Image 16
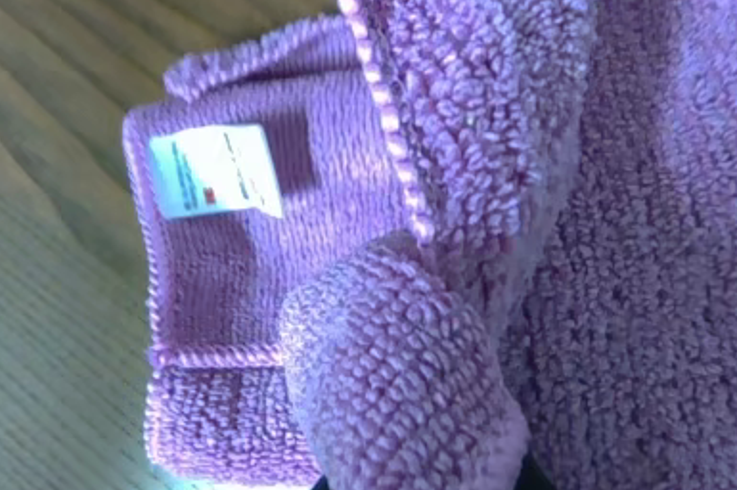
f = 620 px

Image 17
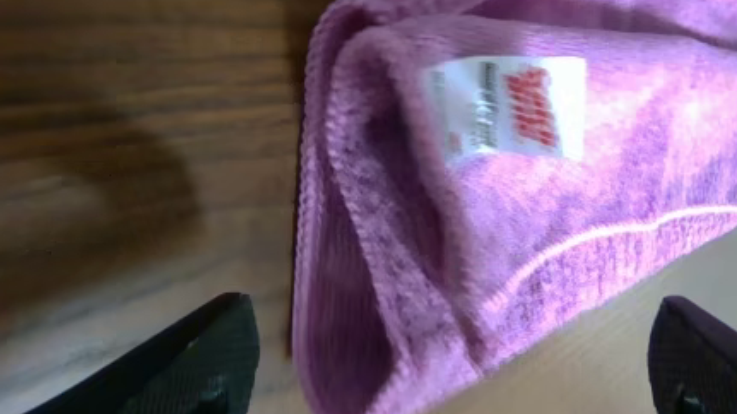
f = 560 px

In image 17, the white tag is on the right.
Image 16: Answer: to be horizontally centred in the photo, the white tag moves right.
